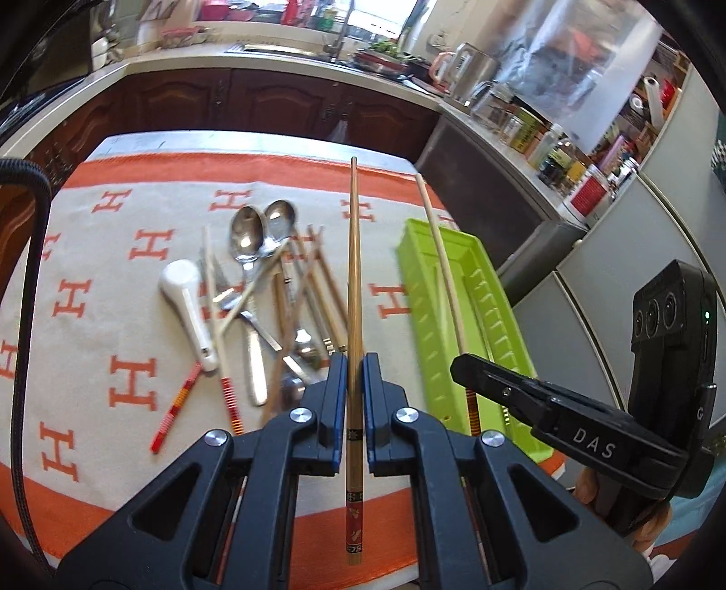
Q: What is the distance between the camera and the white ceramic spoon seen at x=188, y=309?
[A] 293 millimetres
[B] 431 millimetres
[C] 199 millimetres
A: [C] 199 millimetres
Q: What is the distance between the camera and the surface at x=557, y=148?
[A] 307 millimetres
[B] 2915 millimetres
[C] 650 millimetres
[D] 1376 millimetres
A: [C] 650 millimetres
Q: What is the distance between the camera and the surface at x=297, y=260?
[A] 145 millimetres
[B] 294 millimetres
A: [B] 294 millimetres
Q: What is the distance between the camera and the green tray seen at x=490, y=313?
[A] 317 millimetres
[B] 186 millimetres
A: [A] 317 millimetres
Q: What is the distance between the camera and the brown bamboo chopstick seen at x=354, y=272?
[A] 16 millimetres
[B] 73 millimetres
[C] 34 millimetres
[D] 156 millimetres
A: [D] 156 millimetres
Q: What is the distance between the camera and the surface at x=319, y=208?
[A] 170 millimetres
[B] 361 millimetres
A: [B] 361 millimetres
